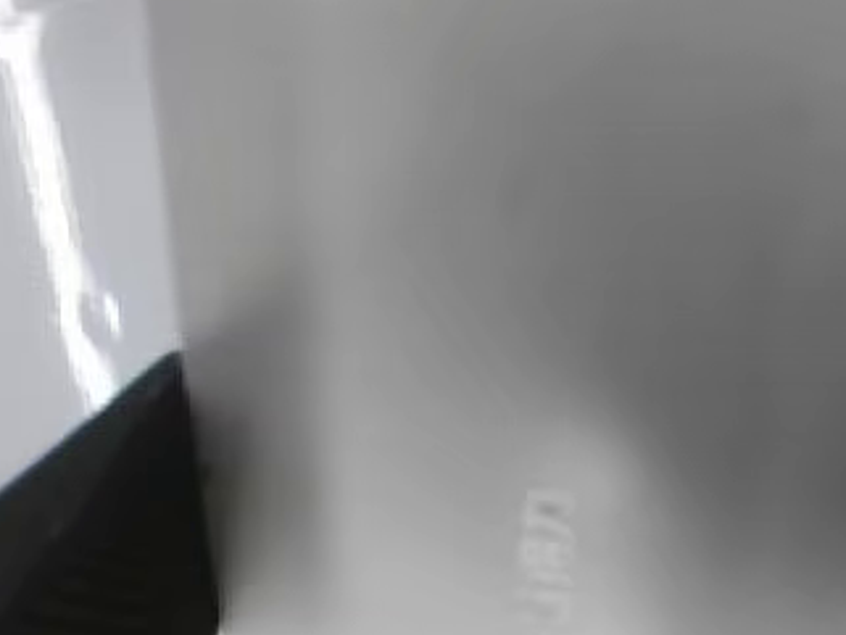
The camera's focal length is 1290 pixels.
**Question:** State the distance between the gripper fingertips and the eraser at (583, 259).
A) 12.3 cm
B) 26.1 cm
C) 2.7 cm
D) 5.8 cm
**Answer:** C

